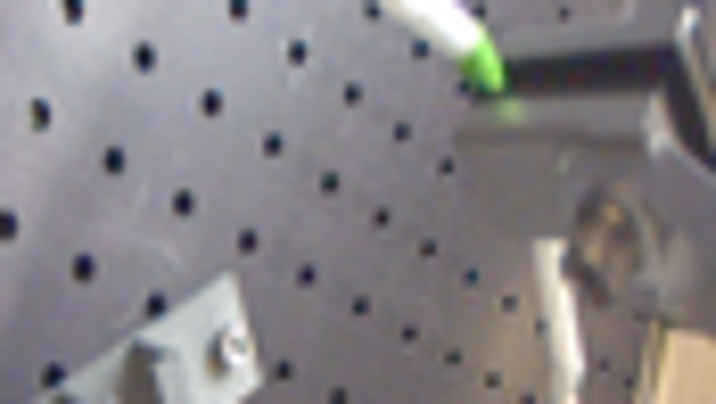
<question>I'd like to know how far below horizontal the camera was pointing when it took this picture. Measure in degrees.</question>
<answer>51</answer>
